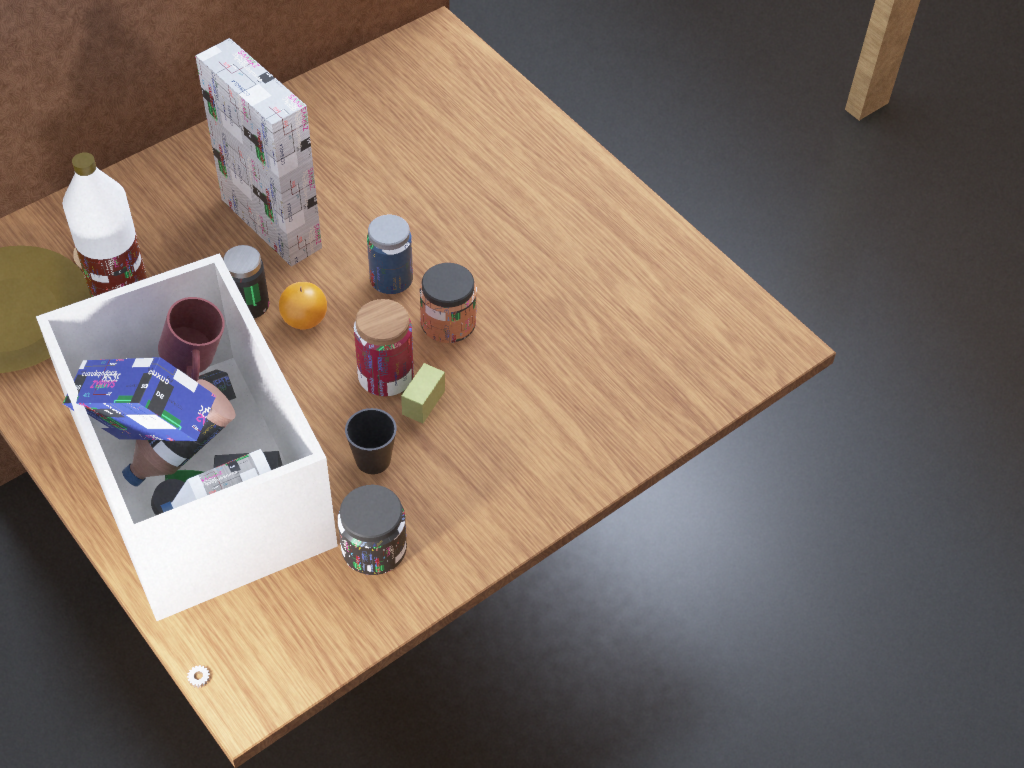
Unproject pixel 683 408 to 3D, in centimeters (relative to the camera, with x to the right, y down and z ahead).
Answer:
(25.5, 3.6, 221.3)

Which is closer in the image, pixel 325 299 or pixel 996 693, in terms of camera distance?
pixel 325 299

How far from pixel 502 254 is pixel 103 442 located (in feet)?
2.249

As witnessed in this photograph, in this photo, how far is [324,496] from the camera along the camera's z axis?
1.945 meters

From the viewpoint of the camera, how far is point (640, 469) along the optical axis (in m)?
2.146

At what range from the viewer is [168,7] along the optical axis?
91.73 inches

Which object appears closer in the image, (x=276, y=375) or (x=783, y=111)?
(x=276, y=375)

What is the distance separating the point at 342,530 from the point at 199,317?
0.357 meters

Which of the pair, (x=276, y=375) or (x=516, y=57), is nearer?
(x=276, y=375)

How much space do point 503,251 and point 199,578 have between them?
0.751m

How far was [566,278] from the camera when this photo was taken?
2357mm

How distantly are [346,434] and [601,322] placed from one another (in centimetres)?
46.6

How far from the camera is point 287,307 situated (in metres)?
2.235

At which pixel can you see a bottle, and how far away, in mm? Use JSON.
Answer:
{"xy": [102, 228], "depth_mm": 2100}

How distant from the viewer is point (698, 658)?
8.762 feet

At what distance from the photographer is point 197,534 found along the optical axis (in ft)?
6.141

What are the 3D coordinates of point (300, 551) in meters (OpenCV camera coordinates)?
(-0.287, 0.227, 2.020)

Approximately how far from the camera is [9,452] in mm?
2795
